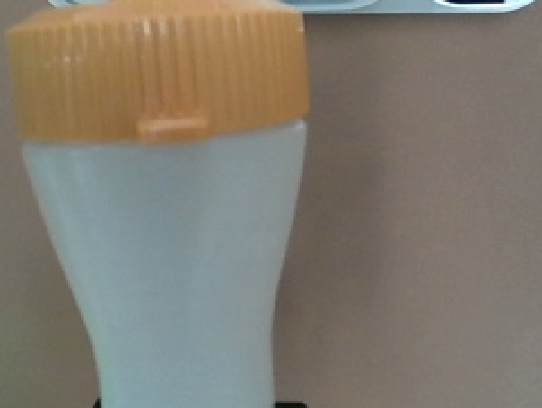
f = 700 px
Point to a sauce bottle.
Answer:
(182, 293)
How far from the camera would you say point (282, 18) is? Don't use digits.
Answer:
Eleven centimetres.
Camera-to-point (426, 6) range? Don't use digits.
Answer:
Twenty-six centimetres.
